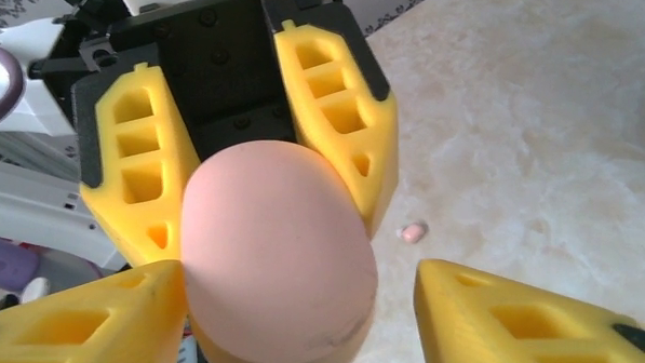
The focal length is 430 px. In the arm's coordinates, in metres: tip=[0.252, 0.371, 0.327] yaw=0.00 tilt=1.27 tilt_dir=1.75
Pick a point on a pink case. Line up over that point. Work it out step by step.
Pink case: at (279, 234)
Where the gripper would land: (302, 280)
Error right in the image ≈ 0.002 m
Error up in the image ≈ 0.004 m
Image right, in the arm's axes = (cos(yaw), sin(yaw)) = (cos(0.00), sin(0.00)) = (1.000, 0.000)
Image up, in the arm's axes = (-sin(yaw), cos(yaw)) = (0.000, 1.000)
Move = error right × image right + error up × image up = 0.002 × (1.000, 0.000) + 0.004 × (0.000, 1.000) = (0.002, 0.004) m
Target = tip + move = (0.252, 0.371) + (0.002, 0.004) = (0.254, 0.375) m
Length of the move = √(0.002² + 0.004²) = 0.004 m
Lined up before moving (within 0.02 m)? 0.004 < 0.02, so yes
